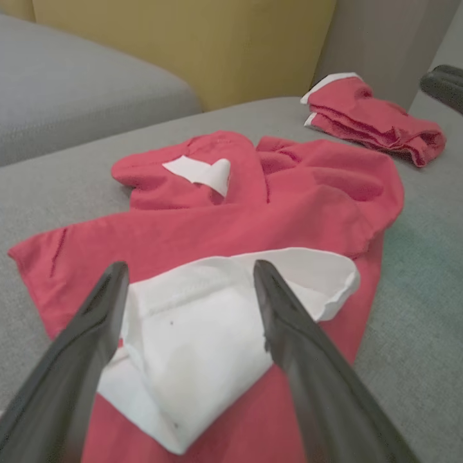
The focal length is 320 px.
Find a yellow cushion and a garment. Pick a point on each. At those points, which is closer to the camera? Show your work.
Yellow cushion: pixel (239, 45), depth ≈ 61.8 cm
Garment: pixel (354, 116), depth ≈ 38.0 cm
Compare the depths: 38.0 < 61.8
Closer: garment
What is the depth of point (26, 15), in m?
1.248
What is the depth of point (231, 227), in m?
0.190
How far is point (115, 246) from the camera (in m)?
0.162
